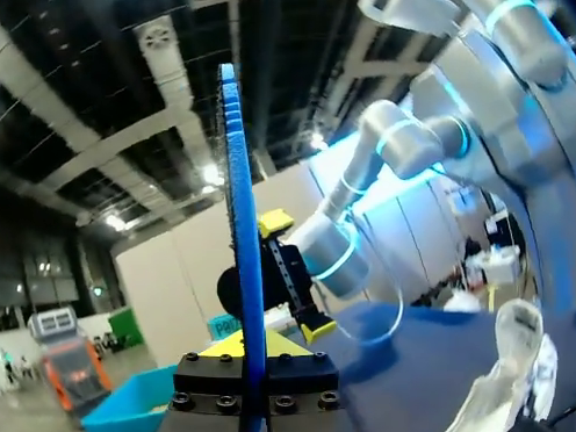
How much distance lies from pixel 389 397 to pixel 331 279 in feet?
0.863

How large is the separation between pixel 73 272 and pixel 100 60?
6342mm

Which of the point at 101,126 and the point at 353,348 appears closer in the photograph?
the point at 353,348

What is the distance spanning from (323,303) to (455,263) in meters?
1.792

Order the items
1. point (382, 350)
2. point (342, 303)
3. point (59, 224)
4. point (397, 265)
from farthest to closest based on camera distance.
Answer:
point (59, 224) > point (397, 265) > point (342, 303) > point (382, 350)

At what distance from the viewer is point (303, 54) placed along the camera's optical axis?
16.131 feet

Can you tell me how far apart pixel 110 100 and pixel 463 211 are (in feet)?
21.277

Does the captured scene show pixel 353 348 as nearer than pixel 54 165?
Yes

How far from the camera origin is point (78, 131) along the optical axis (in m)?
3.465

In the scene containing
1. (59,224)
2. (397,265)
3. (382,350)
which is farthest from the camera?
(59,224)

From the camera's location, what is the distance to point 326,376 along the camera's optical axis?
0.229 ft

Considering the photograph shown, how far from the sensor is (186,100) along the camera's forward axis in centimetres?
435.5

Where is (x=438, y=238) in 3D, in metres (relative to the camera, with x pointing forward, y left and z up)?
(2.494, -1.780, -0.225)

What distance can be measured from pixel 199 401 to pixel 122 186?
693.0 cm

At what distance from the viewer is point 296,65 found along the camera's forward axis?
516.6 centimetres

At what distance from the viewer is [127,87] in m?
3.665

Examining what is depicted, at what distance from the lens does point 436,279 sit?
7.856 ft

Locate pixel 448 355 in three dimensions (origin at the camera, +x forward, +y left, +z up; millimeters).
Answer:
(356, -336, -267)

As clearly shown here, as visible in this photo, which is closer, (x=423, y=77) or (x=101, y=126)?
(x=423, y=77)

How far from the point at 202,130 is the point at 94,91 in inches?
108.52

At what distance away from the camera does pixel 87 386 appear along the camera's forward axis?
5.168 feet

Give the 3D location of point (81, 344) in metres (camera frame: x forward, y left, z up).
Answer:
(1.831, 2.412, -1.495)

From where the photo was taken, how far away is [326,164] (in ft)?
7.498
